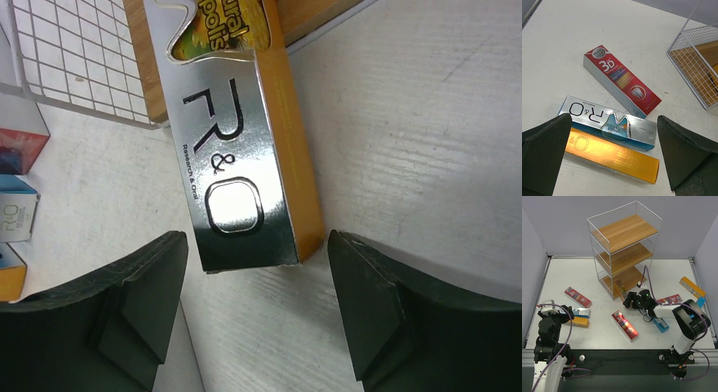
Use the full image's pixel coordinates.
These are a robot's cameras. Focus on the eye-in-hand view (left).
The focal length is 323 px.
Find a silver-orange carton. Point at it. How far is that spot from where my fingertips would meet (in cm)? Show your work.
Where the fingertips would meet: at (253, 235), depth ≈ 14.9 cm
Silver-orange carton: at (237, 155), depth ≈ 12.4 cm
Forward = object depth - fingertip depth = 12.4 - 14.9 = -2.5 cm
Right of the fingertips ≈ -0.5 cm
Down from the fingertips ≈ -3.4 cm
Straight-line distance = √(forward² + right² + down²) = √((-2.5)² + (-0.5)² + (-3.4)²) = 4.2 cm
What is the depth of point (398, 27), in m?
0.138
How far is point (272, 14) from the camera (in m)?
0.139
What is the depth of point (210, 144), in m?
0.128
